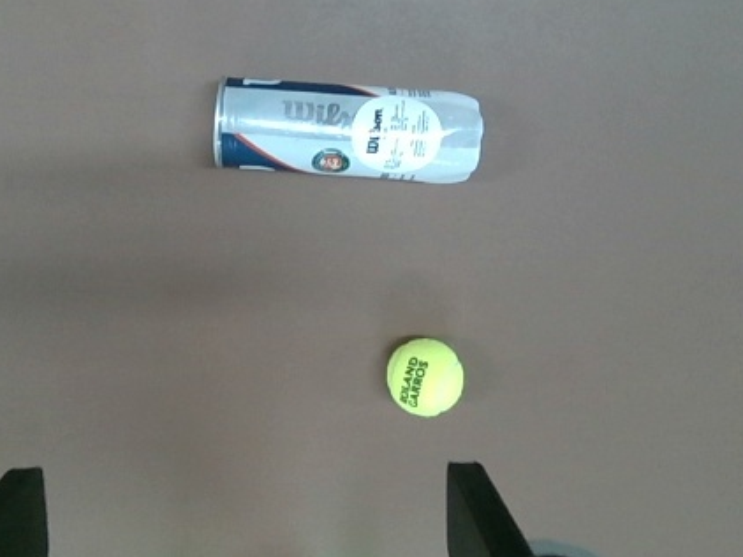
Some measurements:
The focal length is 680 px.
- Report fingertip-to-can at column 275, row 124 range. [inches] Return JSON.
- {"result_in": 15.4}
